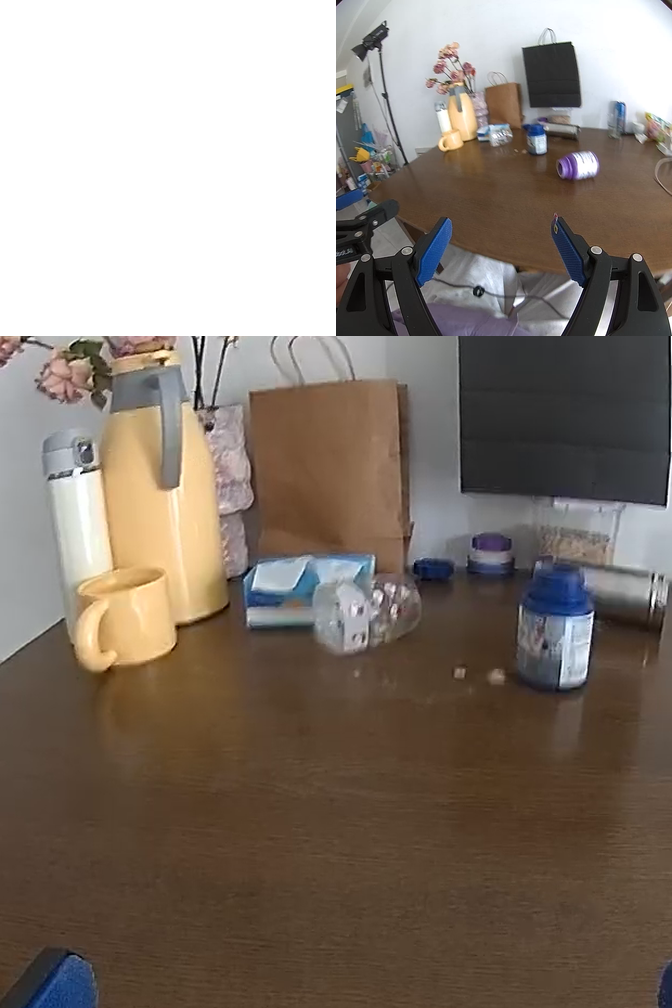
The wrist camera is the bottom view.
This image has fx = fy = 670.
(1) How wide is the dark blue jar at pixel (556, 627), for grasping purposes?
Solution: 6.2 cm.
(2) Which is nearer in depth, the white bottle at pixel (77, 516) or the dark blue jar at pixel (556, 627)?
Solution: The dark blue jar.
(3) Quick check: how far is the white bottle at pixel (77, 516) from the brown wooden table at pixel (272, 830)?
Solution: 43.6 cm.
